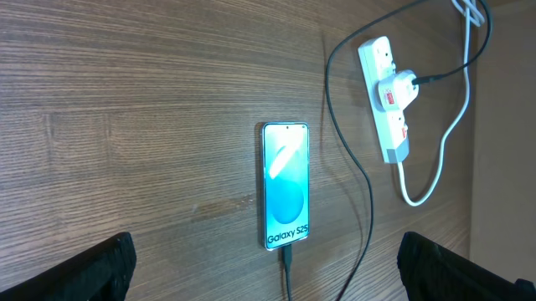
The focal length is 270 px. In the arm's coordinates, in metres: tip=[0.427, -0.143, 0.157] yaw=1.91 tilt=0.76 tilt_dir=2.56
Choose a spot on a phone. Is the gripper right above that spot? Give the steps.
Phone: pixel (286, 135)
Going straight down, the gripper lands at: (145, 184)
Offset right in the image ≈ 0.153 m
Offset up in the image ≈ 0.047 m
Image right, in the arm's axes = (cos(yaw), sin(yaw)) = (cos(1.91), sin(1.91)) = (-0.333, 0.943)
Image up, in the arm's axes = (-sin(yaw), cos(yaw)) = (-0.943, -0.333)
Move = offset right * image right + offset up * image up = 0.153 * (-0.333, 0.943) + 0.047 * (-0.943, -0.333) = (-0.095, 0.129) m
Target = tip + move = (0.427, -0.143) + (-0.095, 0.129) = (0.332, -0.014) m
Distance to move = sqrt((-0.095)^2 + 0.129^2) = 0.160 m
Lined up (within 0.02 m)? 0.160 >= 0.02, so no
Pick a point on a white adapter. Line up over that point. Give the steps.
White adapter: pixel (394, 92)
Going straight down, the gripper lands at: (145, 184)
Offset right in the image ≈ 0.321 m
Offset up in the image ≈ 0.113 m
Image right, in the arm's axes = (cos(yaw), sin(yaw)) = (cos(1.91), sin(1.91)) = (-0.333, 0.943)
Image up, in the arm's axes = (-sin(yaw), cos(yaw)) = (-0.943, -0.333)
Move = offset right * image right + offset up * image up = 0.321 * (-0.333, 0.943) + 0.113 * (-0.943, -0.333) = (-0.213, 0.265) m
Target = tip + move = (0.427, -0.143) + (-0.213, 0.265) = (0.214, 0.122) m
Distance to move = sqrt((-0.213)^2 + 0.265^2) = 0.340 m
Lined up already (within 0.02 m)? 0.340 >= 0.02, so no
